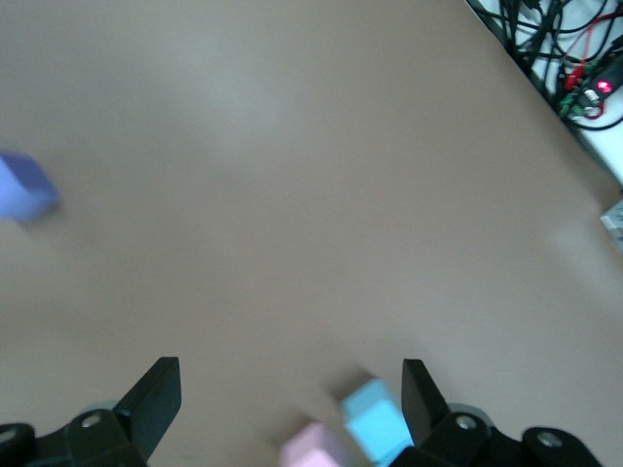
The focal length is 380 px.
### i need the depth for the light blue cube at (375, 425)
17.9 in.

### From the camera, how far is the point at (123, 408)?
4.6 in.

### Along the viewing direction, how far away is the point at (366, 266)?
20.0 in.

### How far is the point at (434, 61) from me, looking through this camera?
19.5 in.

